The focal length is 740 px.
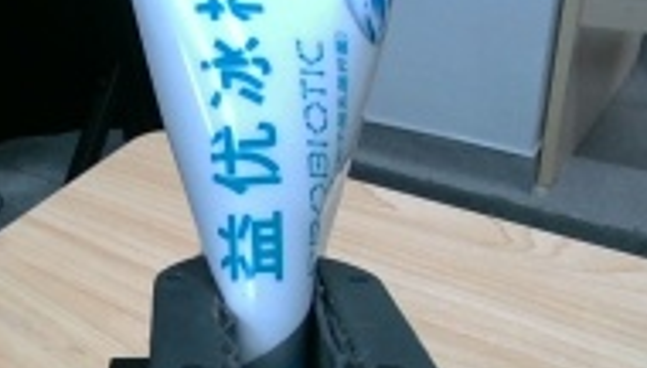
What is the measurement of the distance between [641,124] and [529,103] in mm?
374

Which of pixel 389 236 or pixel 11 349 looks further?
pixel 389 236

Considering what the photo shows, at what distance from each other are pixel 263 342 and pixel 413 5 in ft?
4.718

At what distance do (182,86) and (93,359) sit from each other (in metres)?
0.314

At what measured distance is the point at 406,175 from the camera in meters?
1.588

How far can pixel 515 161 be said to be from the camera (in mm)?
1535

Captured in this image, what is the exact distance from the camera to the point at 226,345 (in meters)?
0.082

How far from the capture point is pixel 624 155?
160.9 cm

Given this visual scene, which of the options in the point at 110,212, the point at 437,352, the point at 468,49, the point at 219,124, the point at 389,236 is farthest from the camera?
the point at 468,49

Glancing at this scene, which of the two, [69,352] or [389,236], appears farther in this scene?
[389,236]

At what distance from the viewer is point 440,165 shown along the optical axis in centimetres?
160.6

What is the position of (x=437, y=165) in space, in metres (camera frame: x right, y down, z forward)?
(0.227, -0.034, 1.607)

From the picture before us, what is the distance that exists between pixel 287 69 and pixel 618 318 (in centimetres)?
33.3

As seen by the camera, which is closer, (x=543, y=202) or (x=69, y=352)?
(x=69, y=352)

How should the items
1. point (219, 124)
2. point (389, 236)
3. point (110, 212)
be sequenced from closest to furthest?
point (219, 124)
point (389, 236)
point (110, 212)

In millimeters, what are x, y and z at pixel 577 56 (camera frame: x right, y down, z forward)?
(440, -220, 1445)

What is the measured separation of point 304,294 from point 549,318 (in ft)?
1.026

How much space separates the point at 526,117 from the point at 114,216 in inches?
44.83

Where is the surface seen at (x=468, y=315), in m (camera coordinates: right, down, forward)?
(0.071, 0.067, 0.384)

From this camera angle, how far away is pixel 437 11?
1.461 meters

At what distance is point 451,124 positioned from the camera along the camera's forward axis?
5.150ft

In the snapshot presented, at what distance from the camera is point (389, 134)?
1.651 metres

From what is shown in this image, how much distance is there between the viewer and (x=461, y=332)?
37.3cm
